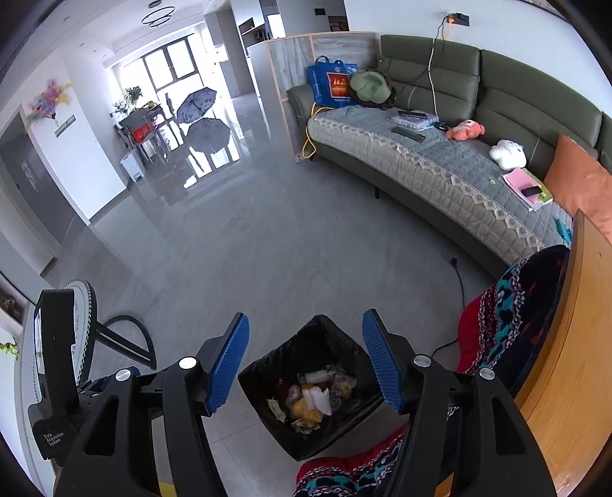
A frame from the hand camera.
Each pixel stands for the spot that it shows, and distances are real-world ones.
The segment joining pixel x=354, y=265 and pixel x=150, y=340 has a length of 1065 mm.
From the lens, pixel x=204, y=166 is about 2080 mm away.
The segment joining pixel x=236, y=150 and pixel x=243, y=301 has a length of 1767 mm.
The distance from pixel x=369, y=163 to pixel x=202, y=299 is 1040 mm.
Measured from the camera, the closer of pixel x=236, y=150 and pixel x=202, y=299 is pixel x=202, y=299.
